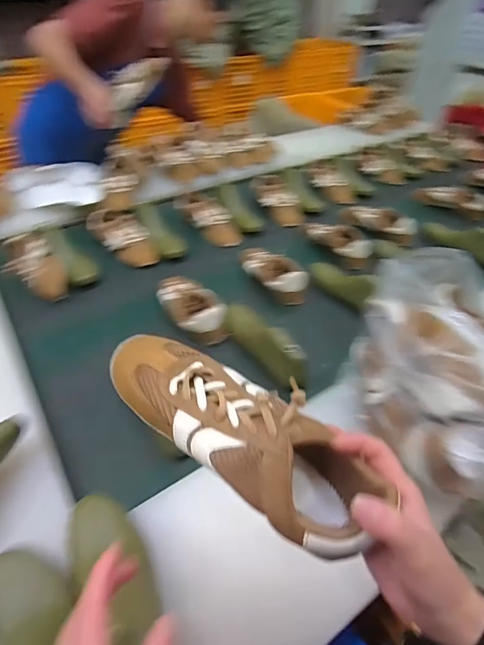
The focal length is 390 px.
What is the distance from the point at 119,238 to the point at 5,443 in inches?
23.99

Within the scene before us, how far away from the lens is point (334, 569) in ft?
1.478

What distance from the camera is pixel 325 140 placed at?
60.40 inches

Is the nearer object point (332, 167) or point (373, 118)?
point (332, 167)

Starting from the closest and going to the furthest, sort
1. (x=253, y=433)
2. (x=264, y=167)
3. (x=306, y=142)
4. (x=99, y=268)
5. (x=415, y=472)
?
(x=253, y=433)
(x=415, y=472)
(x=99, y=268)
(x=264, y=167)
(x=306, y=142)

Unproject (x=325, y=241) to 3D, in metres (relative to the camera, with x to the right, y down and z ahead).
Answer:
(0.222, -0.214, 1.020)

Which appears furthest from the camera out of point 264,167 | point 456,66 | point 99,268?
point 456,66

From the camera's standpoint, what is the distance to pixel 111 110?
1014 mm

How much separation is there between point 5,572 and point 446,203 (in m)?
1.373

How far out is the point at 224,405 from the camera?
27.1cm

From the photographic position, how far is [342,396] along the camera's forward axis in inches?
24.86

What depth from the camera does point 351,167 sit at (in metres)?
1.414

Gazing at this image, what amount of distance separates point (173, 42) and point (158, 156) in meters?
0.375

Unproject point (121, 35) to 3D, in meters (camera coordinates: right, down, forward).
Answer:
(-0.353, -0.842, 1.128)

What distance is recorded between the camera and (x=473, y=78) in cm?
165.2

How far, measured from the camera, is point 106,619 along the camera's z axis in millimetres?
244

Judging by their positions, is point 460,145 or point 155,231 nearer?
point 155,231

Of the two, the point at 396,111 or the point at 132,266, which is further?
the point at 396,111

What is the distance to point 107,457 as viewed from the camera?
602 mm

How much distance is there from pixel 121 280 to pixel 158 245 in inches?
5.54

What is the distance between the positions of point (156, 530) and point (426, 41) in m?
2.287

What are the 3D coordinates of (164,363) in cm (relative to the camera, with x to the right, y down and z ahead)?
(-6.0, 3.2, 30.1)

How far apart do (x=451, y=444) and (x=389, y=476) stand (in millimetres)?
201
